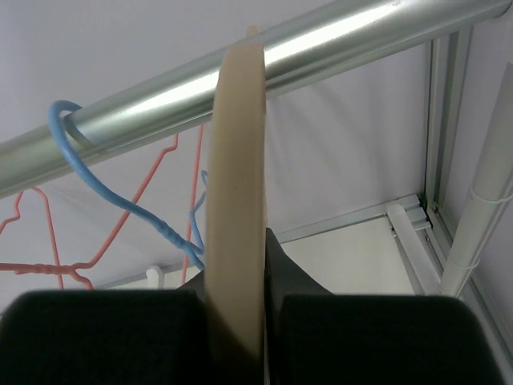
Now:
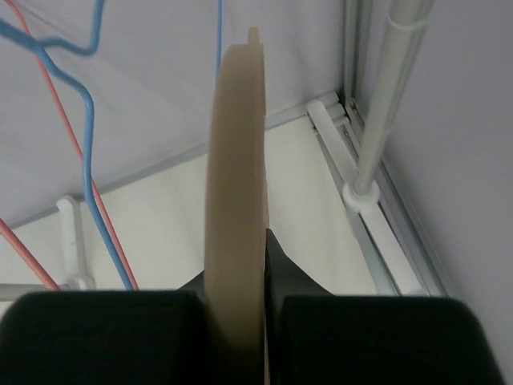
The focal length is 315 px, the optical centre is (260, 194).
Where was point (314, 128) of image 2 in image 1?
[392, 230]
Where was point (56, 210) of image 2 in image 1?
[144, 277]
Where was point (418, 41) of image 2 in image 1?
[503, 210]
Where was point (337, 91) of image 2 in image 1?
[418, 194]
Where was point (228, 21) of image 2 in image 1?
[317, 139]
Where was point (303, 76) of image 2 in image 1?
[383, 181]
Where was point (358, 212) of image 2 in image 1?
hidden
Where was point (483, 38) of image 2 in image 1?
out of view
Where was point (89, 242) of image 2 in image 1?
hidden
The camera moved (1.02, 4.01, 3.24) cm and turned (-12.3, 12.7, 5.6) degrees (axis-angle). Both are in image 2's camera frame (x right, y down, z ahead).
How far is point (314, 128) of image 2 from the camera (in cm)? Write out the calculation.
Same point in image 1: (392, 230)
Lens distortion: small
With the camera's turn undone = (392, 230) rotated by (12.3, -12.7, -5.6) degrees = (315, 153)
Shift in y = 153 - 128 = 25 px
Pixels from centre = 153 - 194 = -41 px
Depth = (focal length * move down - pixels from centre * move ahead) / shift = (315 * 4.01 - (-41) * 3.24) / 25 = (1263.15 - (-132.84)) / 25 = 1395.99 / 25 = 55.8 cm
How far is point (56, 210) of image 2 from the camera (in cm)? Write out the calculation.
Same point in image 1: (144, 277)
Lens distortion: small
With the camera's turn undone = (144, 277) rotated by (12.3, -12.7, -5.6) degrees = (69, 228)
Shift in y = 228 - 210 = 18 px
Pixels from centre = 228 - 194 = 34 px
Depth = (focal length * move down - pixels from centre * move ahead) / shift = (315 * 4.01 - 34 * 3.24) / 18 = (1263.15 - 110.16) / 18 = 1152.99 / 18 = 64.1 cm
